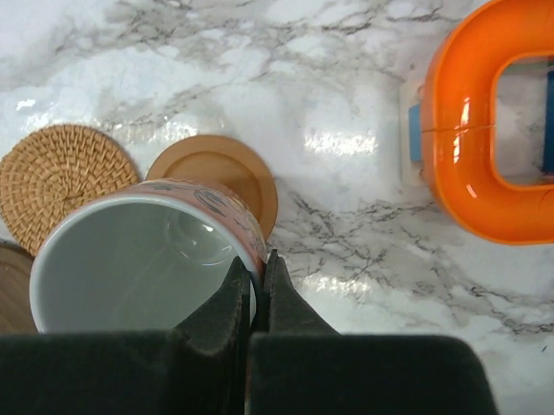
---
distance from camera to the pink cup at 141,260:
0.182 m
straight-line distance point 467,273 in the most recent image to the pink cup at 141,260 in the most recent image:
0.217 m
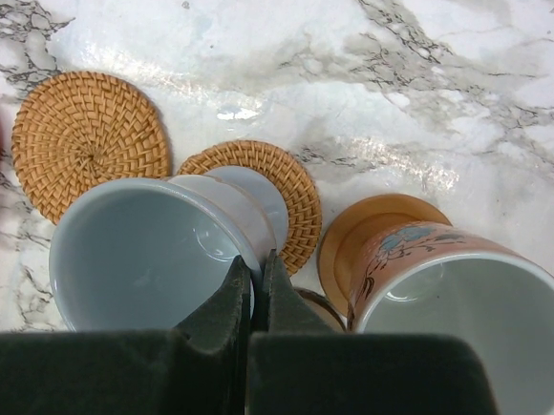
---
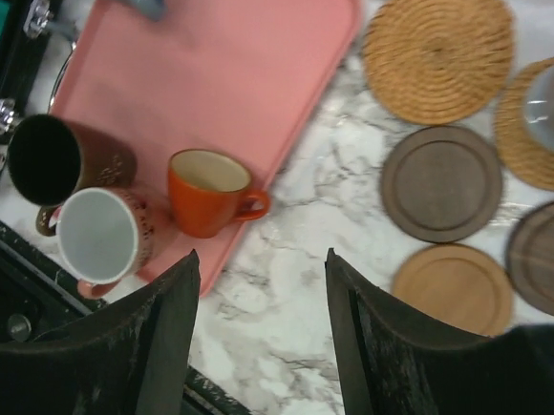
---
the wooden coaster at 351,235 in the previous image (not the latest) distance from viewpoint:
0.234 m
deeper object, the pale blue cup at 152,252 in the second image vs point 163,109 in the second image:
Point 163,109 in the second image
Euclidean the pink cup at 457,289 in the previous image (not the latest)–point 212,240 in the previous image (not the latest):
0.141 m
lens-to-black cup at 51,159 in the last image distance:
0.299 m
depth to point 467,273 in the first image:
0.262 m
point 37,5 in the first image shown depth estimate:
0.238 m
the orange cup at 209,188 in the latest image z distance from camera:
0.276 m
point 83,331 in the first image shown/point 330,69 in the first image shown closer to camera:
Point 83,331 in the first image shown
